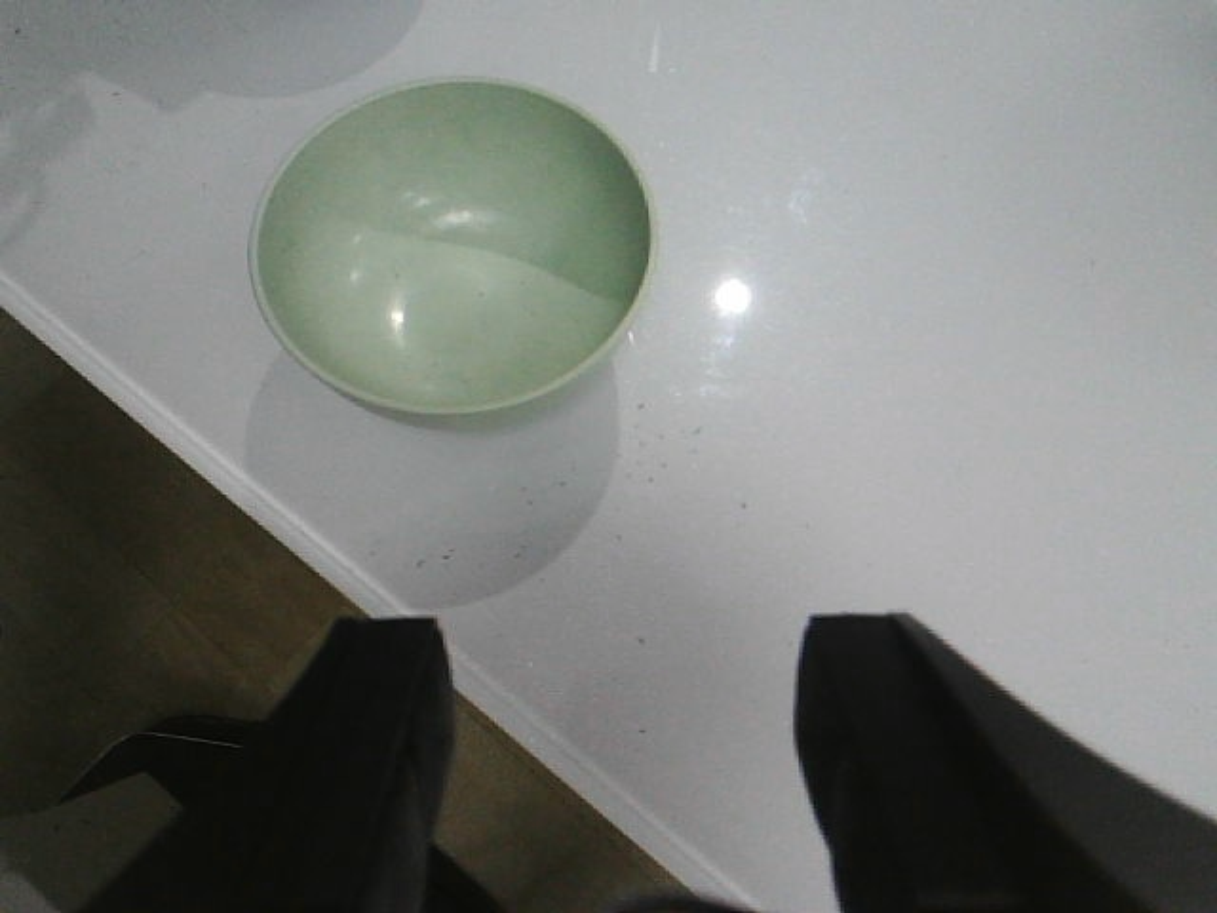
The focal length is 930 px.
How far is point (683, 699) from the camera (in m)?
0.314
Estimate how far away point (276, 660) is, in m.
1.092
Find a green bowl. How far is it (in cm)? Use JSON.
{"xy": [449, 246], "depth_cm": 36.4}
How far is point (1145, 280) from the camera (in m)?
0.389
